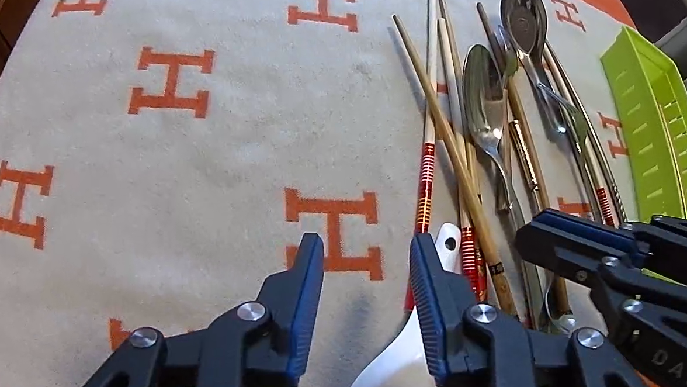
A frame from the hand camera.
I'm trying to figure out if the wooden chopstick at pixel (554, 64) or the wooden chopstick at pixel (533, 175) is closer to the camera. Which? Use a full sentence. In the depth comparison of the wooden chopstick at pixel (554, 64) and the wooden chopstick at pixel (533, 175), the closer one is the wooden chopstick at pixel (533, 175).
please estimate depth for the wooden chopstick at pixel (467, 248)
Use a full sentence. Seen from the camera, the wooden chopstick at pixel (467, 248) lies at a depth of 17.8 centimeters.
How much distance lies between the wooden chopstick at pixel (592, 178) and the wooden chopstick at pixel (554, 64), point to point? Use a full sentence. Measured in 3D, the distance from the wooden chopstick at pixel (592, 178) to the wooden chopstick at pixel (554, 64) is 10.0 centimeters.
